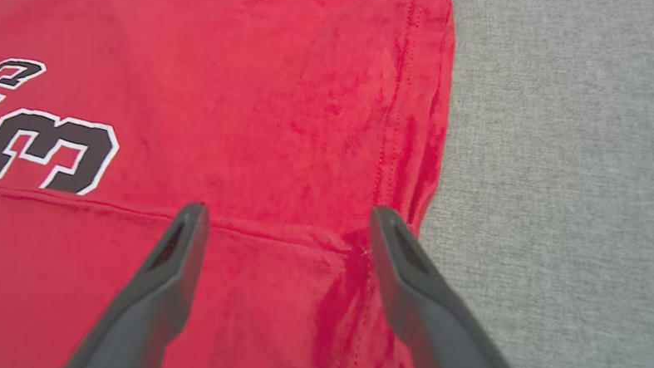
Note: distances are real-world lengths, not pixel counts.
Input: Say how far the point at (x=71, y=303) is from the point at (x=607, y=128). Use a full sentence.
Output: In the real scene, the point at (x=71, y=303) and the point at (x=607, y=128) are separated by 23.6 centimetres, point to point.
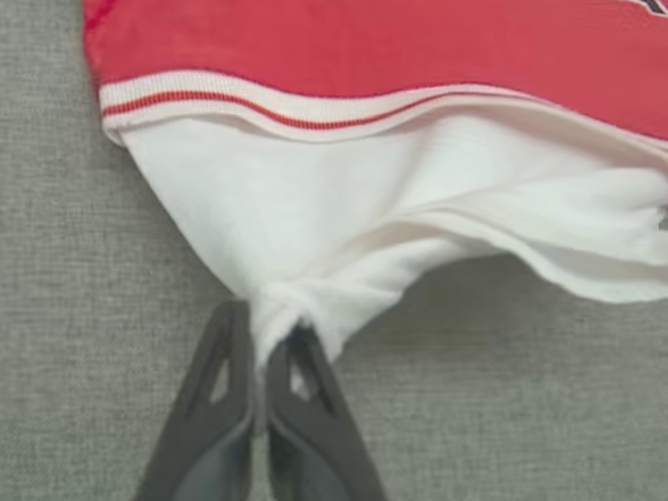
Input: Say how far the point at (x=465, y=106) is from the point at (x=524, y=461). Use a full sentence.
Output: In the real scene, the point at (x=465, y=106) and the point at (x=524, y=461) are separated by 9.5 centimetres, point to point.
